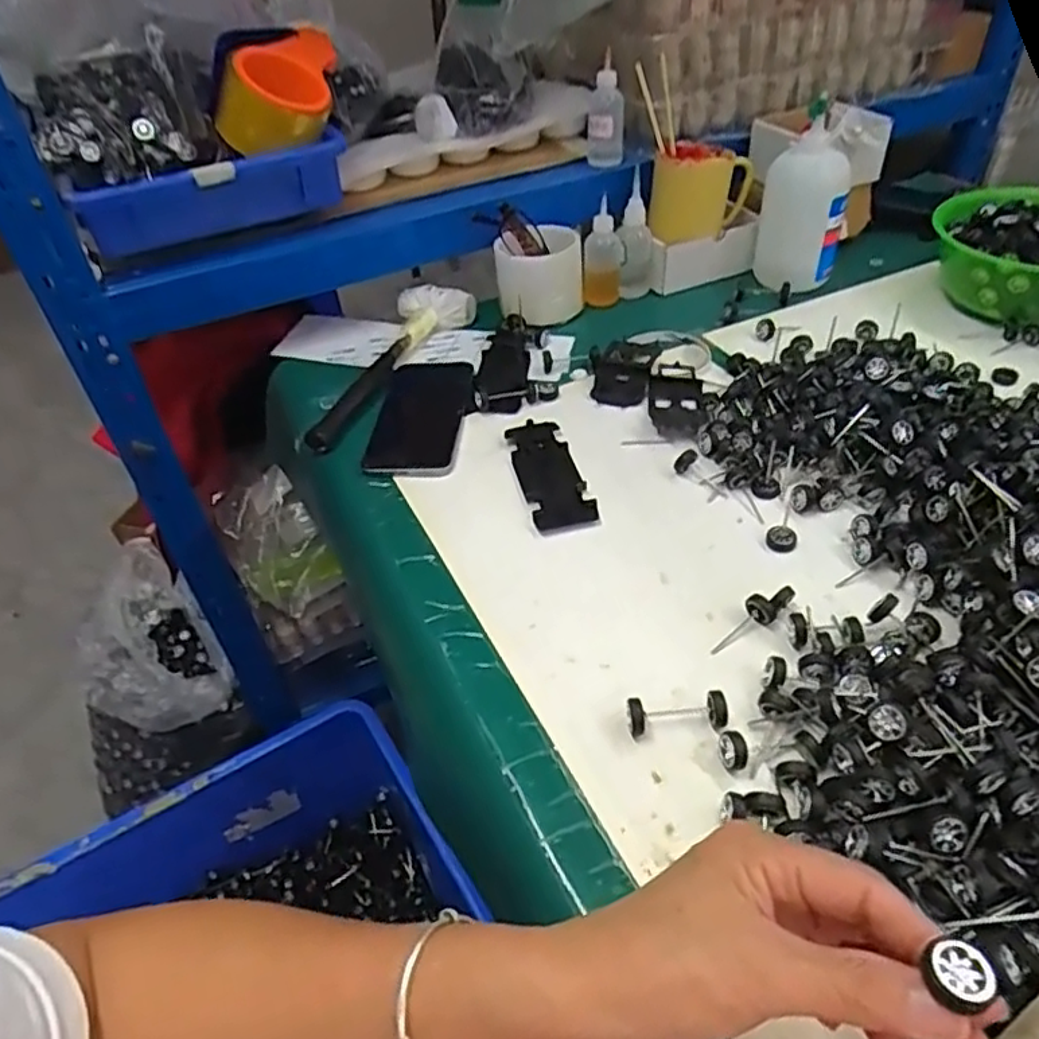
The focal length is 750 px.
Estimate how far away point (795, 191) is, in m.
0.729
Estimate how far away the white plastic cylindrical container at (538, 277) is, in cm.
77.6
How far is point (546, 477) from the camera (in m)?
0.590
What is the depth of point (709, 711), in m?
0.412
